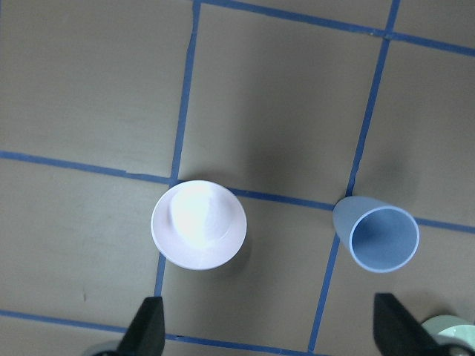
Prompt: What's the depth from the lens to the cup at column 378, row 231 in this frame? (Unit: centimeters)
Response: 44.7 cm.

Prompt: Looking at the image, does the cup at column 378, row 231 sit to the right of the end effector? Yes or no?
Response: Yes.

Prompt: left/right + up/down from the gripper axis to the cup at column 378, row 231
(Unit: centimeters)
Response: Right: 16.6 cm, down: 4.3 cm.

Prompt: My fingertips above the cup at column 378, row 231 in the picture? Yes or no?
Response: No.

